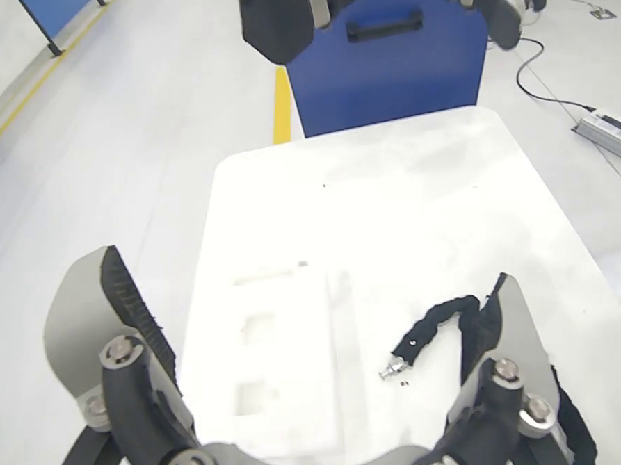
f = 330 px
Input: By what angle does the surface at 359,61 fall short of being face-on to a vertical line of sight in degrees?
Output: ~90°
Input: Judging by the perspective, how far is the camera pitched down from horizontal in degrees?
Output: ~48°
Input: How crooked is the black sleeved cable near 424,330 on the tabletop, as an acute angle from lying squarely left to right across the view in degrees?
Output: ~33°
